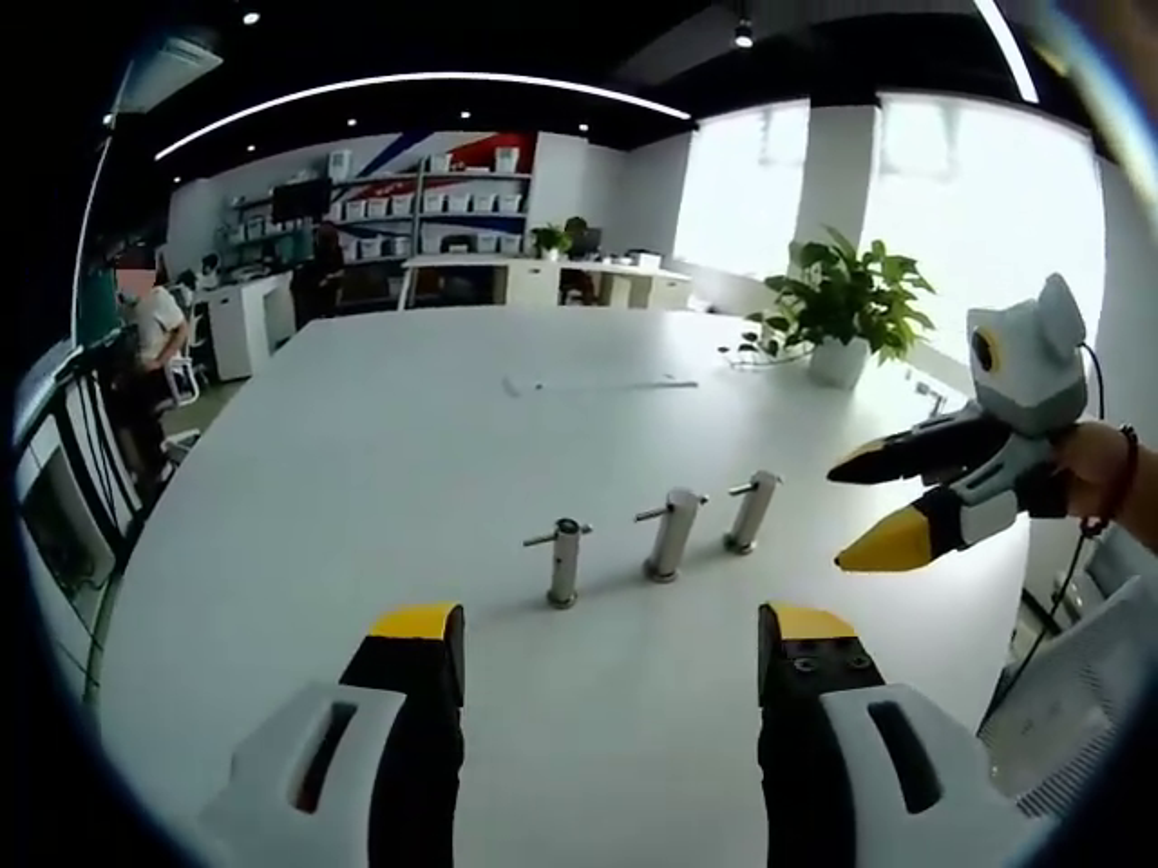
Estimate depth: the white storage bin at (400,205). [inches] Somewhere near 144.2 inches.
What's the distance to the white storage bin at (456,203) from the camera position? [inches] 155.9 inches.
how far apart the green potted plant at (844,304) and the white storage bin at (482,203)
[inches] The distance is about 192.4 inches.
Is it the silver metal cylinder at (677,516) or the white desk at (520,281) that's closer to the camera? The silver metal cylinder is nearer the lens.
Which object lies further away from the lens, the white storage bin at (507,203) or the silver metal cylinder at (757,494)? It's the white storage bin.
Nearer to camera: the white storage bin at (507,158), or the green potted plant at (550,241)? The green potted plant, I think.
